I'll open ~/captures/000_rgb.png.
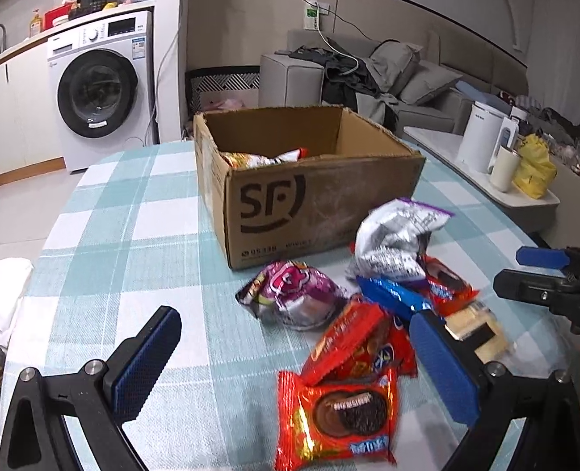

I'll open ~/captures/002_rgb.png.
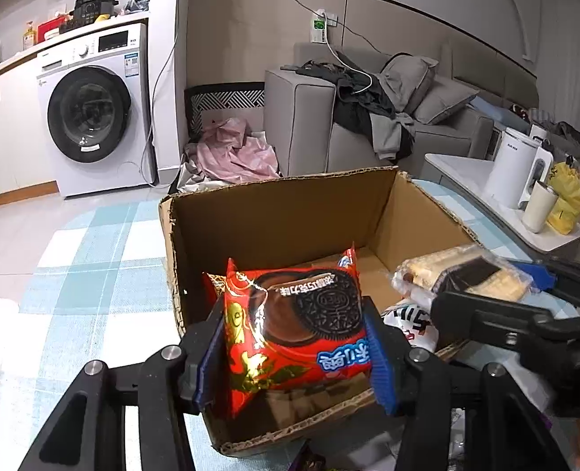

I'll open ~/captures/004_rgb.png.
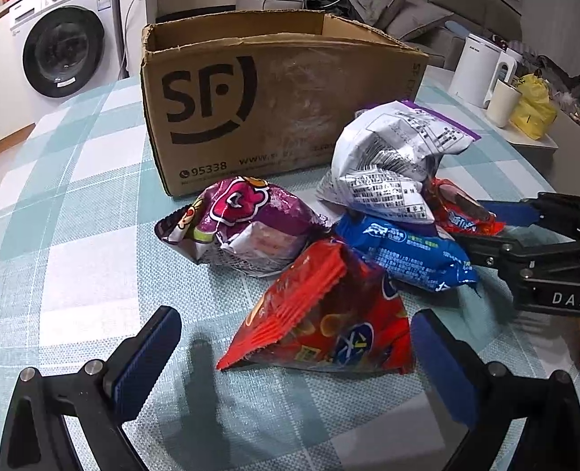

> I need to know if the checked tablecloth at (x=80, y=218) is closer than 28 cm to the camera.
yes
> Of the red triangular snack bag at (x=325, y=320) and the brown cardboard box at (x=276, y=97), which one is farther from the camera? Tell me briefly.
the brown cardboard box
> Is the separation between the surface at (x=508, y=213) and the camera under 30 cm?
yes
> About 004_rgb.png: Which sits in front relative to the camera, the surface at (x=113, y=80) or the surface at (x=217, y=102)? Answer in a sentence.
I'd say the surface at (x=217, y=102).
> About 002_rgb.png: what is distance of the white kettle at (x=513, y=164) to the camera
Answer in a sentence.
The white kettle at (x=513, y=164) sits about 70.6 cm away.
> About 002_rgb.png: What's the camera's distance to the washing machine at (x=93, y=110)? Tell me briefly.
About 117.6 cm from the camera.
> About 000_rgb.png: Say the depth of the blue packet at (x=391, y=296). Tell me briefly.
Somewhere near 20.6 cm.
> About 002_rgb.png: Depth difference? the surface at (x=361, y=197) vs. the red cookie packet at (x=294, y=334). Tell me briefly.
by 18.7 cm
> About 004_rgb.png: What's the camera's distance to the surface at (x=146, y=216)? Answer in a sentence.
That's 20.5 cm.
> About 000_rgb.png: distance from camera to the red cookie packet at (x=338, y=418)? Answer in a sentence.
It's 15.6 cm away.
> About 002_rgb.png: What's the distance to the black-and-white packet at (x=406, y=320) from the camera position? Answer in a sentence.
I'd say 18.6 cm.
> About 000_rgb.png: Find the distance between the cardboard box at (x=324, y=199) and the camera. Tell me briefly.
Maybe 27.9 cm.
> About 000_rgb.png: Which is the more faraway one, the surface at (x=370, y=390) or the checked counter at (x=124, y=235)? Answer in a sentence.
That's the checked counter at (x=124, y=235).
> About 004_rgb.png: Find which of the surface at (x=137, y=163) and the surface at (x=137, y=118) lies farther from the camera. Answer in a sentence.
The surface at (x=137, y=118) is further.
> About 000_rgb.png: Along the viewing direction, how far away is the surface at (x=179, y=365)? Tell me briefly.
Estimated at 20.6 cm.
